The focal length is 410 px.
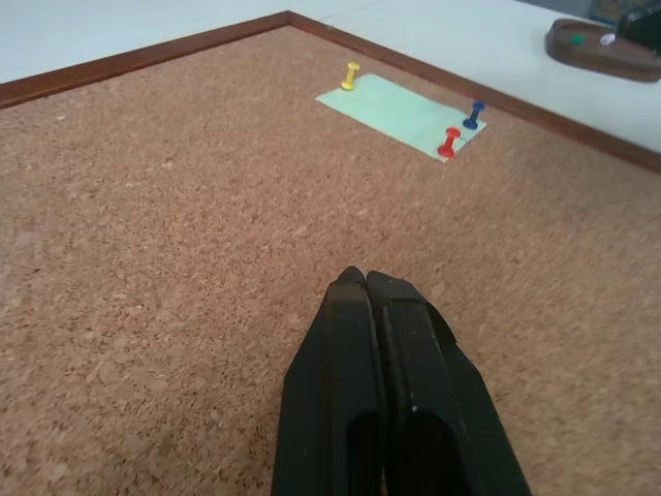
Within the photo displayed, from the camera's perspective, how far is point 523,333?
0.120m

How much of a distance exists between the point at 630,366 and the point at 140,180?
0.556 feet

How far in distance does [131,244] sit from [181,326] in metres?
0.036

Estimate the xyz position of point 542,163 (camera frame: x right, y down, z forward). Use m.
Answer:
(0.099, -0.041, 0.189)

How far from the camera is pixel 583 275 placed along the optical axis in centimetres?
14.0

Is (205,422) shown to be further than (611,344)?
No

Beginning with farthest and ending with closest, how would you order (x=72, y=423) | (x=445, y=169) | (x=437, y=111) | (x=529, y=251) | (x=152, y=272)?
(x=437, y=111) → (x=445, y=169) → (x=529, y=251) → (x=152, y=272) → (x=72, y=423)

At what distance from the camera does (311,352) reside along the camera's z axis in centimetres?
7.3

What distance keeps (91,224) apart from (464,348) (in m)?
0.121

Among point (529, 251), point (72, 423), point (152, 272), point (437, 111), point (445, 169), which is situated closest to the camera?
point (72, 423)

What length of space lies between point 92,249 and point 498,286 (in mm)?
128

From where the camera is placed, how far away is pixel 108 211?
135 millimetres

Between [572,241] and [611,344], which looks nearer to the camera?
[611,344]

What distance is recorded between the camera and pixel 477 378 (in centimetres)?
6.6

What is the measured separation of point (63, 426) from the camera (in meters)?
0.088

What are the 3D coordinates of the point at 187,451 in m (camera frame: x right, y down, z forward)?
(-0.031, 0.044, 0.088)

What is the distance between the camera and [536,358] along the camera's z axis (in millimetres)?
115

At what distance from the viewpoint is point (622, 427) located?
0.103 metres

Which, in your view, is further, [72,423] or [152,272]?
[152,272]

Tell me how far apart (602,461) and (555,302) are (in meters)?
0.048

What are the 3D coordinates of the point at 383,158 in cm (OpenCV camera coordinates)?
(2.3, -4.0, 17.6)

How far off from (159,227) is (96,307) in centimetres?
3.3

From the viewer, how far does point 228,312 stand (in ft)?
0.372
